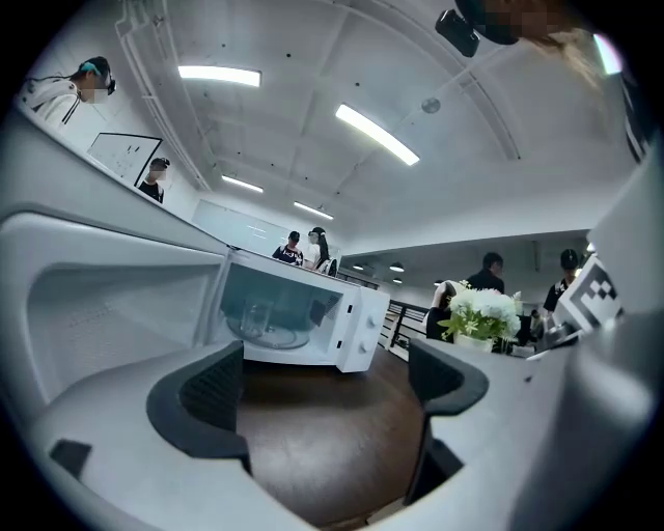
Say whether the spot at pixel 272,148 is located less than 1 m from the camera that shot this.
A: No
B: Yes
A
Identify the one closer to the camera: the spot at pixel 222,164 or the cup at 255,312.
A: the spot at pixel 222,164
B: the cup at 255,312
B
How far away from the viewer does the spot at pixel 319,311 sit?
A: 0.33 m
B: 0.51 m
B
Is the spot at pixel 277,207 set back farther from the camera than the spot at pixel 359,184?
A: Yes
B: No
A
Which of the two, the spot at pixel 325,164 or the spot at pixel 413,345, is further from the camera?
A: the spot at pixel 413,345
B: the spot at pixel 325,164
B
